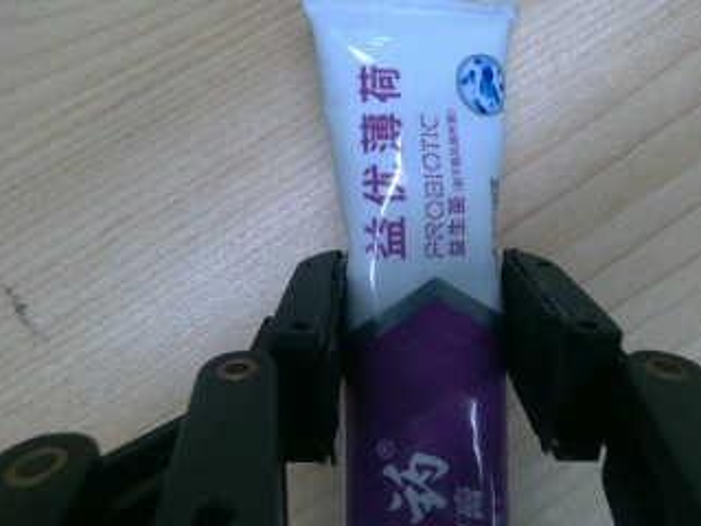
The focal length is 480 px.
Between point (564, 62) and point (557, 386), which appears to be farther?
point (564, 62)

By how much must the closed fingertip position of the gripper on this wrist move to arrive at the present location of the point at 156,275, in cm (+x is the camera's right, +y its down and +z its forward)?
(-6.2, -0.5, 0.4)

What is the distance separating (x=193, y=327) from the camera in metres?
0.12

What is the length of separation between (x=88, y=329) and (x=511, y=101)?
11.5cm

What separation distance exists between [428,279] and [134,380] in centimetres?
8.0

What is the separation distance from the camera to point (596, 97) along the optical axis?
0.11 metres

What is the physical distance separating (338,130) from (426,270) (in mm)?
29

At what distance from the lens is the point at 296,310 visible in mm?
75

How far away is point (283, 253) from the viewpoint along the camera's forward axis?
0.11 m

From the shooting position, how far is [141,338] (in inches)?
4.63

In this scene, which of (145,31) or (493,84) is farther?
(145,31)

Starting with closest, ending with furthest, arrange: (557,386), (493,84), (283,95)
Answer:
(557,386) → (493,84) → (283,95)

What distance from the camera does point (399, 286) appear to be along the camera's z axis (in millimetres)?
80

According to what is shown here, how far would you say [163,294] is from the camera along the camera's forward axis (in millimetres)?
117

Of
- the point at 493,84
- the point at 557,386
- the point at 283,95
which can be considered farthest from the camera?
the point at 283,95

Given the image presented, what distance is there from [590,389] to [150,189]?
0.10 metres

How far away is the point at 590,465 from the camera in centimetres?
10.9

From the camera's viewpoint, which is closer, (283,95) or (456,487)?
(456,487)

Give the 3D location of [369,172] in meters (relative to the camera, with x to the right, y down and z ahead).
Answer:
(0.003, -0.015, 0.081)

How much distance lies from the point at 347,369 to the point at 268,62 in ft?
0.24

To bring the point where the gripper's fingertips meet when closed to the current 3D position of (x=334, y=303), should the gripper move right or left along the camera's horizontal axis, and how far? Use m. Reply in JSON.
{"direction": "left", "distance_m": 0.018}

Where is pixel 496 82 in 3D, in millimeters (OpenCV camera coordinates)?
(30, -37, 96)

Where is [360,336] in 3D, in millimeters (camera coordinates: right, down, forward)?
(2, 13, 82)

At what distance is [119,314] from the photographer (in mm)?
118

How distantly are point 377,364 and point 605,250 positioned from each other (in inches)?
2.55

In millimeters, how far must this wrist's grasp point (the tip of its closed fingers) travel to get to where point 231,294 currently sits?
44

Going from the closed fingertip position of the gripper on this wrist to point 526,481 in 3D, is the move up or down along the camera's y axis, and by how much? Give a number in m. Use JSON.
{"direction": "down", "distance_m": 0.044}
